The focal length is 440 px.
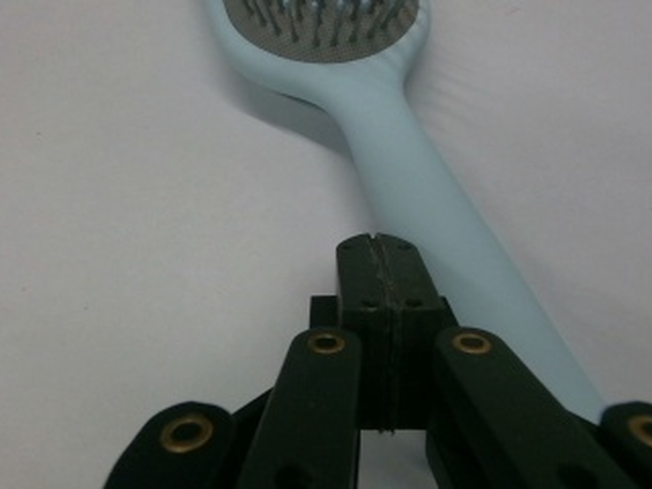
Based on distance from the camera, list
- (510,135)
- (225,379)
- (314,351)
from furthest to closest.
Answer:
(510,135) > (225,379) > (314,351)

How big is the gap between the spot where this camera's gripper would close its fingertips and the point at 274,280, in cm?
2.8

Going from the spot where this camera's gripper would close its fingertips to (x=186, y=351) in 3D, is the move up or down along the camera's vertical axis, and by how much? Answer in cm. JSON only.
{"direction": "down", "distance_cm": 2.1}

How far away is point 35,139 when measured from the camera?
0.145 m

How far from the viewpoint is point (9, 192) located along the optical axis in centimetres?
13.7

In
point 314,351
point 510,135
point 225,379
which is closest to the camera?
point 314,351

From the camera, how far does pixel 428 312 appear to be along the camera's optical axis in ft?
0.246

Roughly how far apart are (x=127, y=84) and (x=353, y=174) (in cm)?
8.5

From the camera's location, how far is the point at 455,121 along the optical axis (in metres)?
0.141

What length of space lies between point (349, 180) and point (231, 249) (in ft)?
0.133

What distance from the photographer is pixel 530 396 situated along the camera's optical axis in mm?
58

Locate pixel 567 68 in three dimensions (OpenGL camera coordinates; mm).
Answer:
(82, 60, -147)

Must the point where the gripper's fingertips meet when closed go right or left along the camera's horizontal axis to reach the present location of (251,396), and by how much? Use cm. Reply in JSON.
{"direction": "left", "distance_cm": 3.0}

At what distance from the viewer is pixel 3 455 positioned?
0.107m

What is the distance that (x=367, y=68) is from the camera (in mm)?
117

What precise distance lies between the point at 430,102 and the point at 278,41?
0.052 m

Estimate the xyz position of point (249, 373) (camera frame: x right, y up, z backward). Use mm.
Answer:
(-19, -33, -113)

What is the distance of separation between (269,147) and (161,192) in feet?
0.117

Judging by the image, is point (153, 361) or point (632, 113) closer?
point (153, 361)

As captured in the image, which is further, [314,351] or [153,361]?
[153,361]

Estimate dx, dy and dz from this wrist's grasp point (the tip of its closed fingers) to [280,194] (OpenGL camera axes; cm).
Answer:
(-2.5, 2.1, -2.1)

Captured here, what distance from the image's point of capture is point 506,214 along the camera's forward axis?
0.416 feet

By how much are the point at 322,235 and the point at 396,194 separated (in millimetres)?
35

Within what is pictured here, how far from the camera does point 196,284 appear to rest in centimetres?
12.3

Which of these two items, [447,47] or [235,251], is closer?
[235,251]

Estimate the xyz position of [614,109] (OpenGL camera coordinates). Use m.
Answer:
(0.093, 0.044, -0.140)

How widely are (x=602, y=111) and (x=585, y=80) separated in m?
0.013
